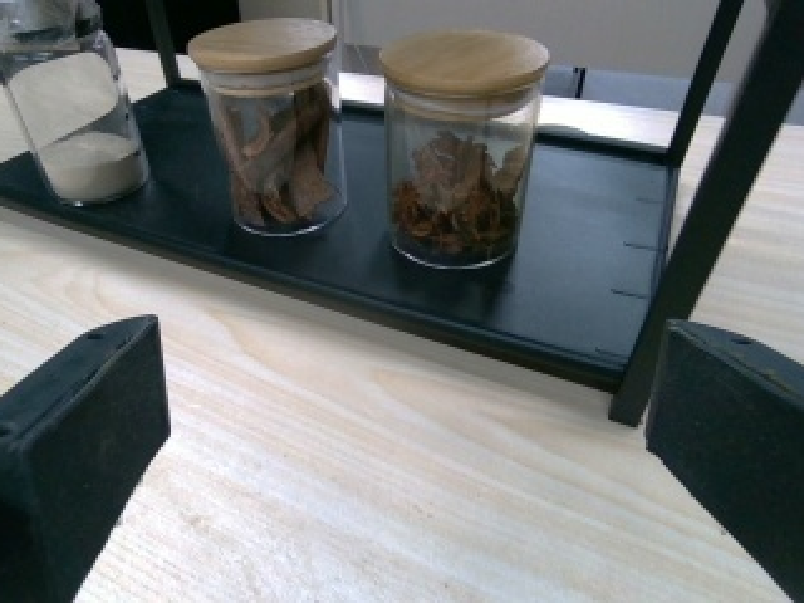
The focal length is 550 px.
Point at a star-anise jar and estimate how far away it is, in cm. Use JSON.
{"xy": [463, 74], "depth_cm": 20.3}
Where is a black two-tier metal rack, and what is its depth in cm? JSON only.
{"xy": [564, 310], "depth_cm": 22.7}
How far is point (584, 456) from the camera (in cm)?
18.6
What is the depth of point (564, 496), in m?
0.175
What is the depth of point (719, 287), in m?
0.252
